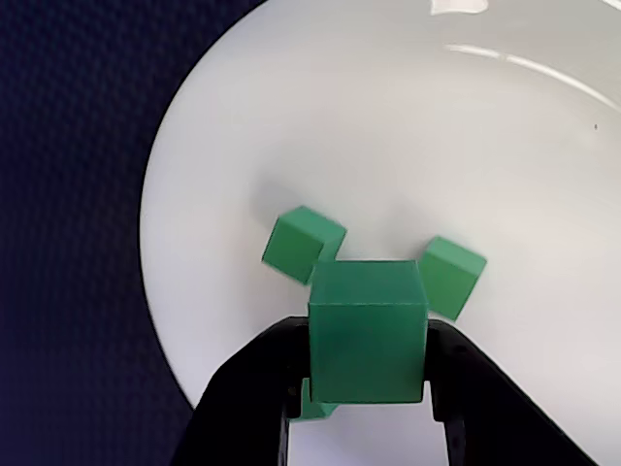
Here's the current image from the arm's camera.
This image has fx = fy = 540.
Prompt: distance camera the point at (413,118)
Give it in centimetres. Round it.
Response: about 21 centimetres

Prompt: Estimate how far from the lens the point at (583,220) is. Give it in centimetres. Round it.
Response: about 19 centimetres

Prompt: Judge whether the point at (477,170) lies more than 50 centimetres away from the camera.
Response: no

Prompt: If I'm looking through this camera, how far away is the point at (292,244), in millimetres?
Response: about 193 millimetres

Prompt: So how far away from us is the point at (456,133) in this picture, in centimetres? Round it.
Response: about 20 centimetres

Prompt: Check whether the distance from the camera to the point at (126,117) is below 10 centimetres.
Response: no

